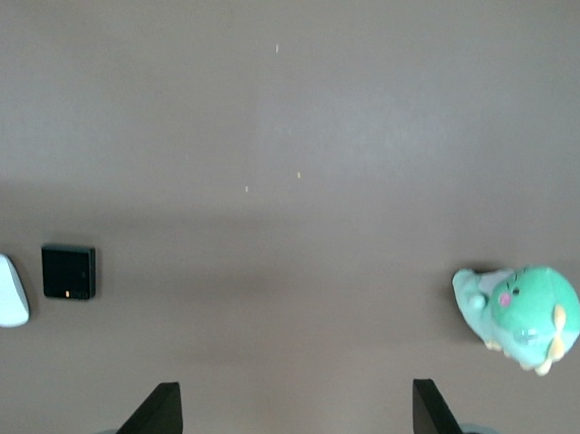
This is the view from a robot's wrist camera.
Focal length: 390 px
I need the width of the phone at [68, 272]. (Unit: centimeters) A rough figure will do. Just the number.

8

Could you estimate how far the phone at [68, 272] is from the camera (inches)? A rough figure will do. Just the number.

23

